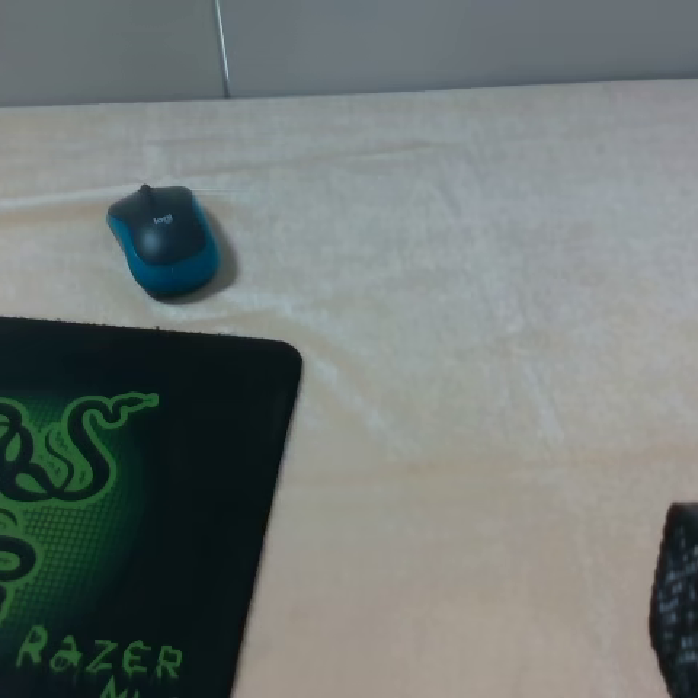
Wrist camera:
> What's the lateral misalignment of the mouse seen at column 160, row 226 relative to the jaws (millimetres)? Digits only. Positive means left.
+74
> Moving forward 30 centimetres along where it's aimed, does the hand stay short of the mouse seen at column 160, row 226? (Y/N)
Y.
